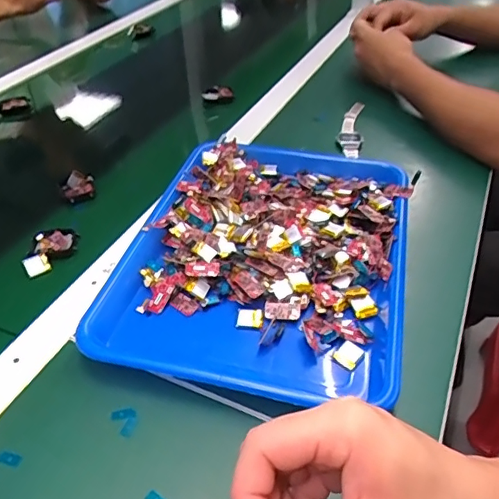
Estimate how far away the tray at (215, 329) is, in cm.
49.2
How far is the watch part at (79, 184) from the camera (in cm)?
60.4
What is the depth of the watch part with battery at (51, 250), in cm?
51.4
